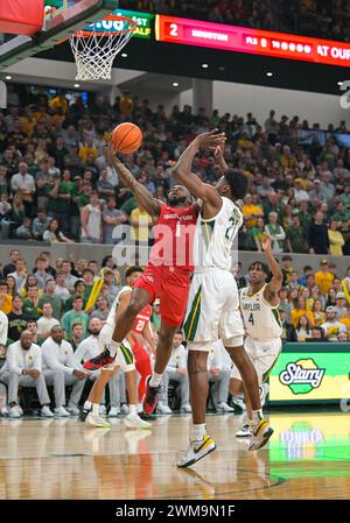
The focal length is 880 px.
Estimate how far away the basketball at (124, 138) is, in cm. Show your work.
Opposite edges: (126, 122), (126, 155)
True size: about 30.3 cm
Size in the image = 155 - 122 = 33 px
Distance from the camera = focal length * true size / size in the image = 880 * 30.3 / 33 = 808.0 cm
